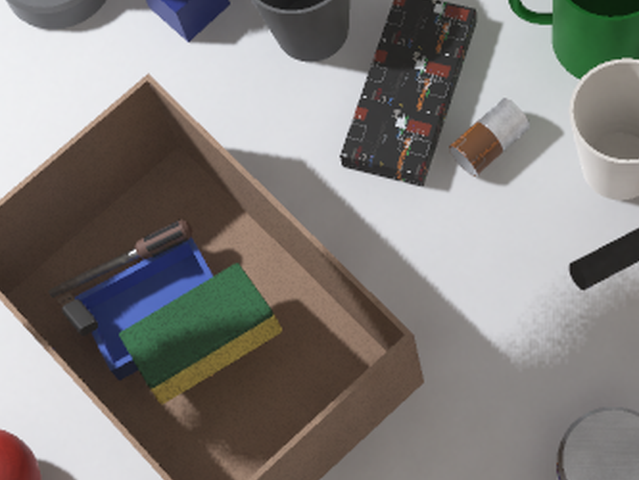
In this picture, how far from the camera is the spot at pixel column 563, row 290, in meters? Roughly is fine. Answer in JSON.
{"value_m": 1.2}
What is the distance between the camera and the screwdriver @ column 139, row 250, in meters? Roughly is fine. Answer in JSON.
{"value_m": 1.2}
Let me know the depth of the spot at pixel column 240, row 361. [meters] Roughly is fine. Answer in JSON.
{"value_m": 1.2}
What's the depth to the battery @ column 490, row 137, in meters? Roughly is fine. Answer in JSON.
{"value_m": 1.3}
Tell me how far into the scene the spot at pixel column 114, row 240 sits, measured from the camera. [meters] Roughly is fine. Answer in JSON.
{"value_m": 1.3}
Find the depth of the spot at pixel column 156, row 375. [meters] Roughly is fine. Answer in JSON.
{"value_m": 1.2}
